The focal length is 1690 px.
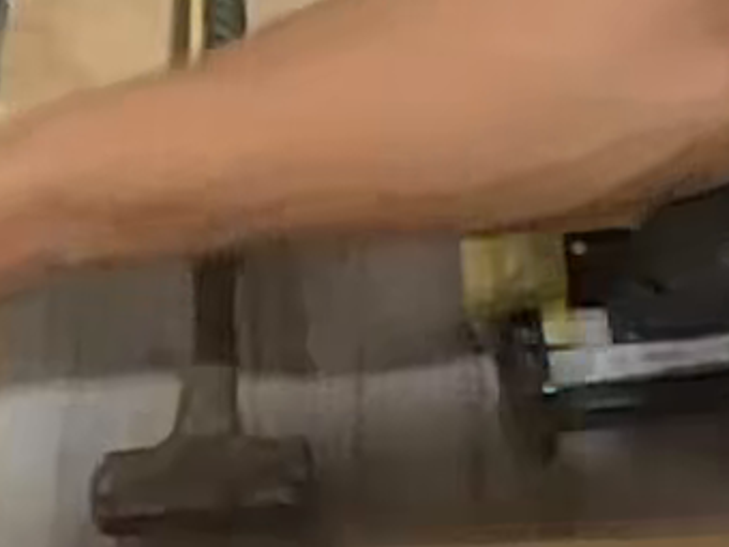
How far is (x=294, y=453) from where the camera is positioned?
0.591 metres

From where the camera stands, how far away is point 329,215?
1.504 feet

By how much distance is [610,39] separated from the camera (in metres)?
0.426

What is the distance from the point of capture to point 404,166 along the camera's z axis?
44.9 cm

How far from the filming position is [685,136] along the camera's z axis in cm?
43.6

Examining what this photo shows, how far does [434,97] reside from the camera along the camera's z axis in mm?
440

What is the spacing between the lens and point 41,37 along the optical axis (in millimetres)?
713

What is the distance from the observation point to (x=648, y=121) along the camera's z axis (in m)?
0.435

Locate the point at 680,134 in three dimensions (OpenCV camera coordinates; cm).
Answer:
(8.3, -3.6, 43.5)

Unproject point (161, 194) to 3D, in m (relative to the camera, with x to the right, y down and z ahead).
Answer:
(-0.054, -0.021, 0.455)

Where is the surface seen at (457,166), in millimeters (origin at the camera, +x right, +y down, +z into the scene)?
(25, -29, 448)

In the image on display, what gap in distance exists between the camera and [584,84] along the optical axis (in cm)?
43.3
